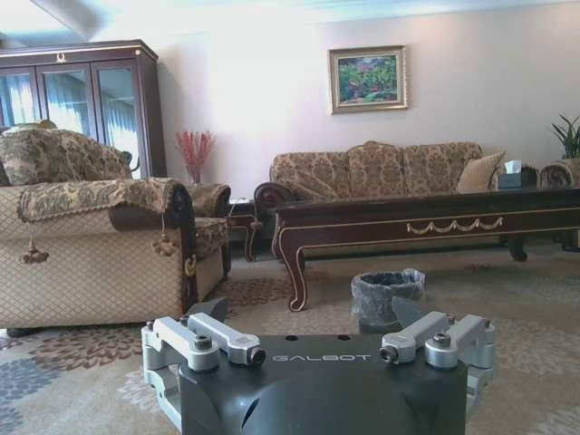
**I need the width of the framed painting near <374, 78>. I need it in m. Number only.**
0.759

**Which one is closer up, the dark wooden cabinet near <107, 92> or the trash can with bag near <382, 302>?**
trash can with bag

